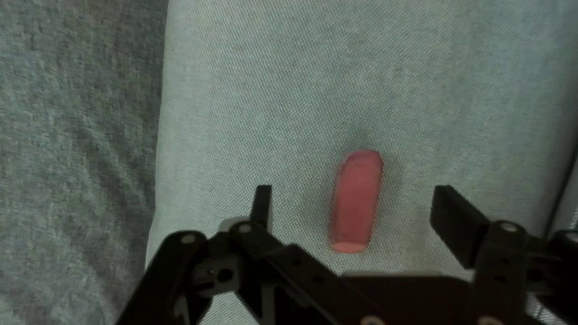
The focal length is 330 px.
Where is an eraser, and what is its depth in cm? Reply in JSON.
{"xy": [356, 201], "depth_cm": 17.6}
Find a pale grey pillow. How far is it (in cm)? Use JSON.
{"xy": [253, 90], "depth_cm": 17.5}
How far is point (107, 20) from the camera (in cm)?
33.1
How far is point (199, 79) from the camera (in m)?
0.18
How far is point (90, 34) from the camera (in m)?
0.34
